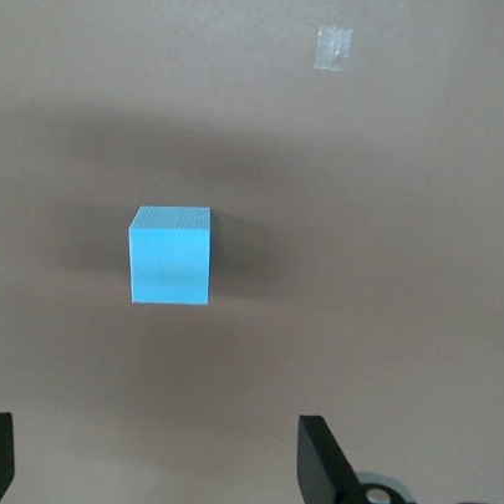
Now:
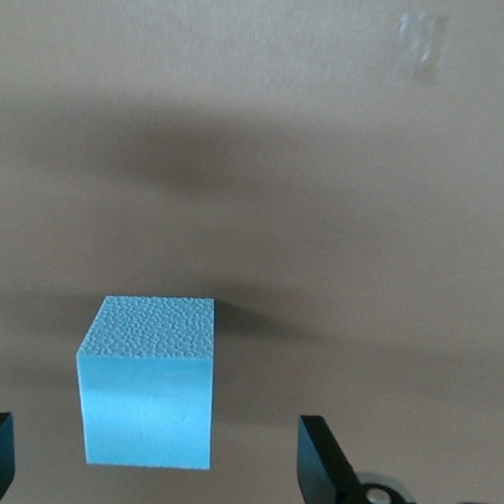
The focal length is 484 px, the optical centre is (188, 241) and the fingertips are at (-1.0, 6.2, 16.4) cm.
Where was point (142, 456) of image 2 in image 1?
[166, 293]
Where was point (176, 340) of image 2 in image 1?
[187, 222]
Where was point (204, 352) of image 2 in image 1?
[204, 228]
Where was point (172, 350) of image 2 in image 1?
[185, 226]
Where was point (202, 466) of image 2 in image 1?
[203, 302]
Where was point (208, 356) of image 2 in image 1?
[206, 229]
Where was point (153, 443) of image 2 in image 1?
[173, 284]
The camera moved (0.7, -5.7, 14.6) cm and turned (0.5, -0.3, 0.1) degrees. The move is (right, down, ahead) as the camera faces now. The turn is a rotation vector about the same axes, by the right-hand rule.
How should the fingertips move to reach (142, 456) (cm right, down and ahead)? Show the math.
In image 1: (166, 293)
Lens distortion: small
Without the rotation = (166, 293) rotated by (-0.5, 0.3, -0.1) degrees = (169, 297)
Parallax in y = 297 - 456 = -159 px
Pixels from centre = 297 - 241 = 56 px
Depth = (focal length × move down - pixels from centre × move ahead) / parallax = (484 × (-5.7) - 56 × 14.6) / (-159) = (-2758.8 - 817.6) / (-159) = -3576.4 / (-159) = 22.5 cm
Right of the camera = (x - centre x) × depth / focal length = (142 - 188) × 22.5 / 484 = -2.1 cm
Down from the camera = (y - centre y) × depth / focal length = (456 - 241) × 22.5 / 484 = 10.0 cm
From the fingertips = (right, down, depth) - fingertips = (-2.1, 10.0, 22.5) - (-1.0, 6.2, 16.4) = (-1.1, 3.8, 6.1) cm
If I closed now, would that point be between the fingertips? no
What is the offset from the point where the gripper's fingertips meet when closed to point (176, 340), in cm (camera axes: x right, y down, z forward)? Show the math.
In image 1: (187, 222)
Lens distortion: small
Without the rotation = (187, 222) rotated by (-0.5, 0.3, -0.1) degrees = (190, 226)
Parallax in y = 226 - 340 = -114 px
Pixels from centre = 226 - 241 = -15 px
Depth = (focal length × move down - pixels from centre × move ahead) / parallax = (484 × (-5.7) - (-15) × 14.6) / (-114) = (-2758.8 - (-219)) / (-114) = -2539.8 / (-114) = 22.3 cm
Right of the camera = (x - centre x) × depth / focal length = (176 - 188) × 22.3 / 484 = -0.6 cm
Down from the camera = (y - centre y) × depth / focal length = (340 - 241) × 22.3 / 484 = 4.6 cm
From the fingertips = (right, down, depth) - fingertips = (-0.6, 4.6, 22.3) - (-1.0, 6.2, 16.4) = (0.4, -1.6, 5.9) cm
If I closed now, would that point be between the fingertips? no
